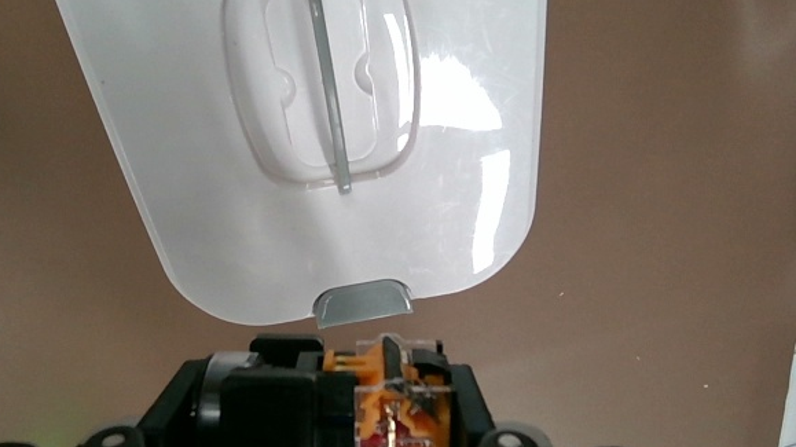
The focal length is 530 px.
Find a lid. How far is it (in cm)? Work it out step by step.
Pixel: (308, 43)
Opposite edges: (92, 94), (539, 94)
Apparent size = 539 - 92 = 447 px
Real size: about 23.6 cm
Depth = focal length * real size / apparent size = 530 * 23.6 / 447 = 28.0 cm
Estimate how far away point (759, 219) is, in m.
0.556
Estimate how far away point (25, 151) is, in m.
0.434
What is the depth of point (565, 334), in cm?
60.9
